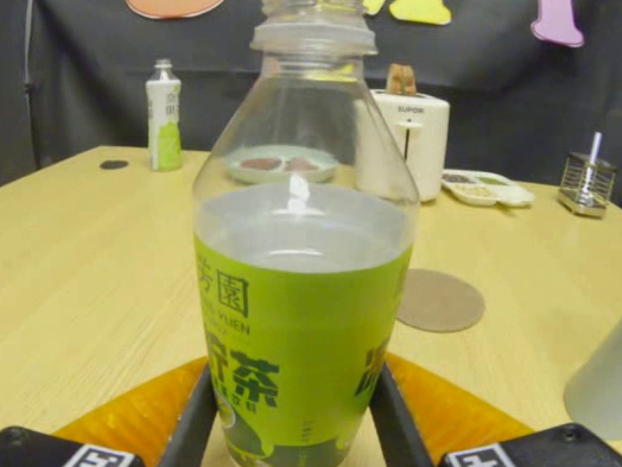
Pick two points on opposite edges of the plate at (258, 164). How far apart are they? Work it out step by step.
Actual span ~ 2.6 cm
Edges: (226, 165), (337, 161)
Span in pixels = sqrt((337 - 226)**2 + (165 - 161)**2) = 111 px
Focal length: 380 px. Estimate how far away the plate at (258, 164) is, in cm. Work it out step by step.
Depth = focal length * actual span / span in pixels = 380 * 2.6 / 111 = 8.9 cm
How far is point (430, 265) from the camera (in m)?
0.343
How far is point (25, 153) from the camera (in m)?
0.759
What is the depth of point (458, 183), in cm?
57.3
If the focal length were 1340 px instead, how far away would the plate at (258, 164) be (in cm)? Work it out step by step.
Depth = focal length * actual span / span in pixels = 1340 * 2.6 / 111 = 31.4 cm
